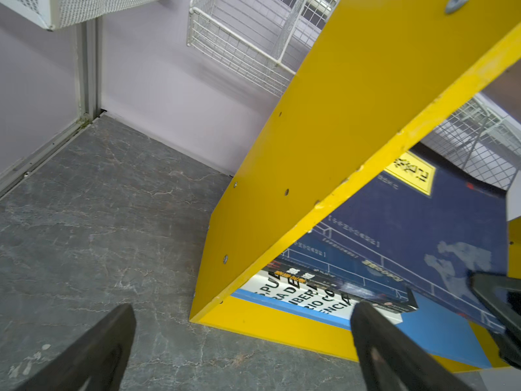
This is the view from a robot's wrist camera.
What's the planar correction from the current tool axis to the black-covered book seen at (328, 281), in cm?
right by 9.7 cm and down by 9.5 cm
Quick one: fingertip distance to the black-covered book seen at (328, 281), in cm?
~17.2 cm
